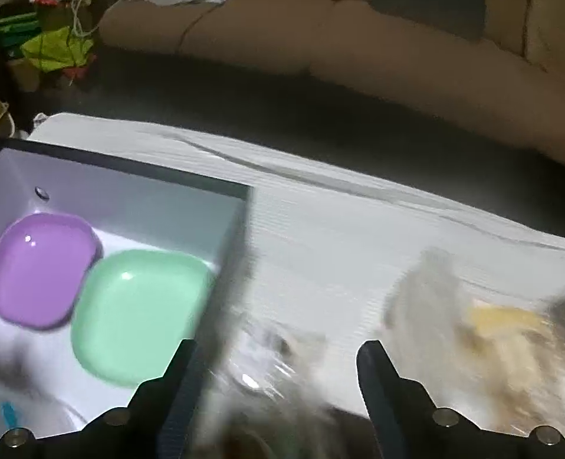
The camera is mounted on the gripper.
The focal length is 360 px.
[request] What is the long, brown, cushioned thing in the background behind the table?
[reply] A sofa
[request] Can you tell how far the brown sofa at [347, 23] is from the camera?
[reply] about 848 mm
[request] Estimate depth: the white-covered table at [347, 236].
[reply] about 387 mm
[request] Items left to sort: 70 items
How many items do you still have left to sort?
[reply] I have 70 items left to sort.
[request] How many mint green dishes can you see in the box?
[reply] One
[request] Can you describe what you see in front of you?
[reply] I see a white-covered table with an open grey box on the left that has colourful dishes inside it. Some blurry, plastic-looking items are on the right, and my black gripper fingers show at the bottom. Behind the table there is a brown sofa.
